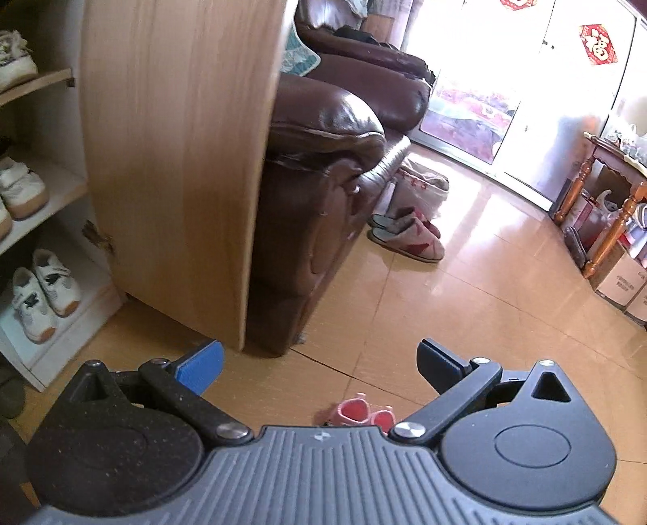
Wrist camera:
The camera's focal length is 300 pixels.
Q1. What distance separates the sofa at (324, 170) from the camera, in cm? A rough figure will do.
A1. 32 cm.

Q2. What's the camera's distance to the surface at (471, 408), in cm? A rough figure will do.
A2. 7 cm.

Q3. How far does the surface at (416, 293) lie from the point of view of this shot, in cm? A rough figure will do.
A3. 83 cm.

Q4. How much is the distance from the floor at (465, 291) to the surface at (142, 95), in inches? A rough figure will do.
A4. 38 in.

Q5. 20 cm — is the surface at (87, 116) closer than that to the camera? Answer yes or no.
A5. No.

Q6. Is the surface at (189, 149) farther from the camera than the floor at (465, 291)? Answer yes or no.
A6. No.

